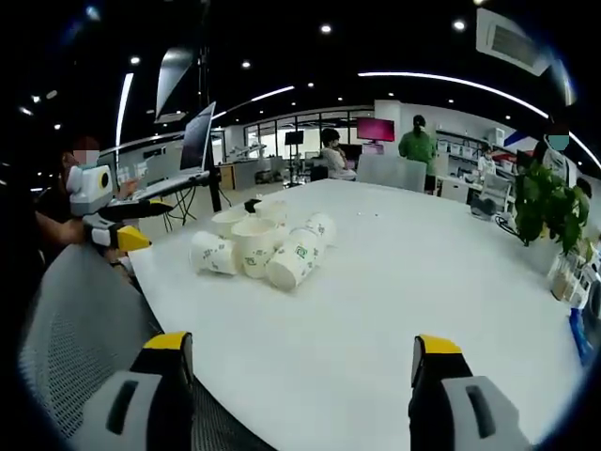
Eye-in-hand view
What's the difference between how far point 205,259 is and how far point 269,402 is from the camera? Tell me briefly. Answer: Looks like 7.7 inches.
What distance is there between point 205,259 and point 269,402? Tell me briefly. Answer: Close to 10.4 inches.
